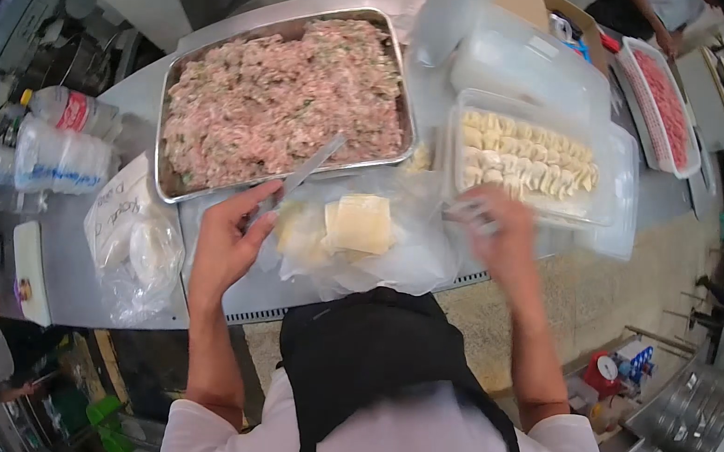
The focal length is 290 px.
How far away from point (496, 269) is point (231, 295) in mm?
479

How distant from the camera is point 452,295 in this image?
138.7cm

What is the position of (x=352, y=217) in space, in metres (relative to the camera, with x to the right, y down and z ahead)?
(-0.015, -0.013, 0.456)

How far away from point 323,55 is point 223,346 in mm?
491

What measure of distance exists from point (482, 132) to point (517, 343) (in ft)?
0.980

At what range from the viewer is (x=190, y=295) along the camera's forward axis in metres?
0.253

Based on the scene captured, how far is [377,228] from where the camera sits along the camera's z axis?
45.8 cm

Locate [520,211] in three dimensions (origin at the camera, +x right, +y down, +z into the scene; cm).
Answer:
(16.1, -1.6, 26.0)

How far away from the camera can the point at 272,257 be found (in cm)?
48.7

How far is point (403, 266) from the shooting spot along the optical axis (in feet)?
1.606

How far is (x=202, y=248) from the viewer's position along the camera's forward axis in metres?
0.252

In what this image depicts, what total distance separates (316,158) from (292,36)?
34.3 cm

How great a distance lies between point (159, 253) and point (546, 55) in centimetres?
86.5

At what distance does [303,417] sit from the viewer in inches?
7.57

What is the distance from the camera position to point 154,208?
1.411 feet

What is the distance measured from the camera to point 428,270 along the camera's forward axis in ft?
1.538

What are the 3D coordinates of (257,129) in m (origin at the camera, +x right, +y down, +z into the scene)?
(-0.181, -0.169, 0.453)
